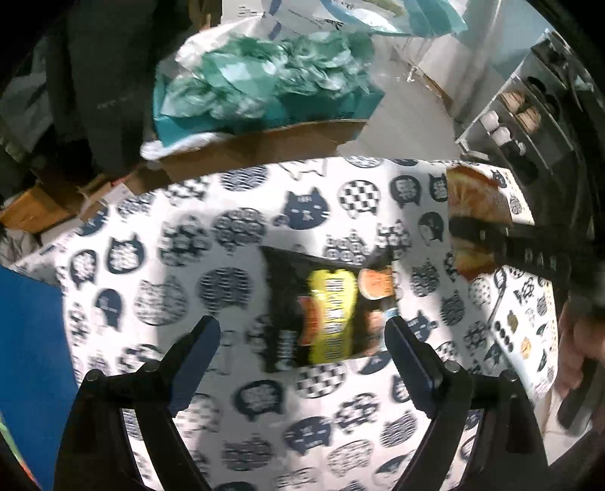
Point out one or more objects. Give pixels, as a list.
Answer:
- blue box wall [26,340]

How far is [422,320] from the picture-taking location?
19.0cm

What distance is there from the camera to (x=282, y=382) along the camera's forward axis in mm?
153

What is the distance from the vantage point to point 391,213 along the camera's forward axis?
20.3cm

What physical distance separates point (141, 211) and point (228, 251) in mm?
83

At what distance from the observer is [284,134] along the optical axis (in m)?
0.309

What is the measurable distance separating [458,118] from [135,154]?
4.810ft

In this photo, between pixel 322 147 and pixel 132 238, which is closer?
pixel 132 238

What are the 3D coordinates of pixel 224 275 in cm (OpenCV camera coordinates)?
(-5.6, 1.6, 16.5)

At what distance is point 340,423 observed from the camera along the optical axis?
0.150 meters

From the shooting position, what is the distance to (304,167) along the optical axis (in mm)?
186

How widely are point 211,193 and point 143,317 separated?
10.9cm

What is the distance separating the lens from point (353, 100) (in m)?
0.282

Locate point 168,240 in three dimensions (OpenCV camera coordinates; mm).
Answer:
(-102, -11, 157)

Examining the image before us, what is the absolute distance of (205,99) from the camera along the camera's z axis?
195mm

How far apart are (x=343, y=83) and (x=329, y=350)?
0.286m

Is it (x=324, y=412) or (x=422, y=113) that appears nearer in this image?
(x=324, y=412)

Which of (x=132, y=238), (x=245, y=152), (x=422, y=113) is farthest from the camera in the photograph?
(x=422, y=113)
